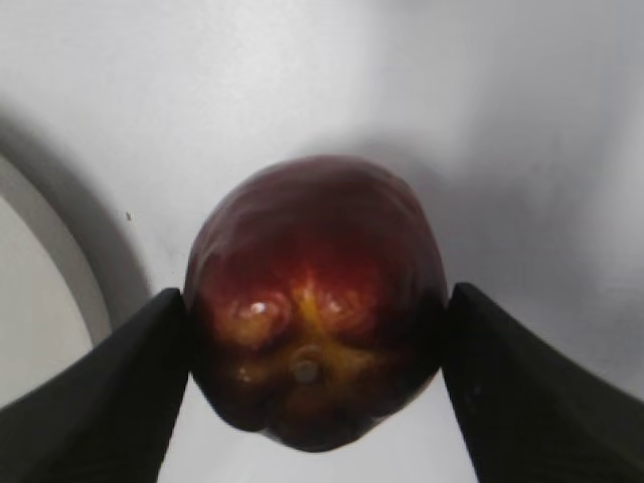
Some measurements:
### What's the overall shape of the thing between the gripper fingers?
It's roughly round, with a slightly lumpy outline.

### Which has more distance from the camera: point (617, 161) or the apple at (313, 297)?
point (617, 161)

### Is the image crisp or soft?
It's fairly soft and a bit blurry, without much fine detail.

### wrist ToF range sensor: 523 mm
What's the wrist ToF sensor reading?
The wrist ToF sensor reads 523 mm.

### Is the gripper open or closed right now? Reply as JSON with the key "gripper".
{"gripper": "open"}

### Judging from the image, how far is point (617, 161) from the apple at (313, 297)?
13.6 cm

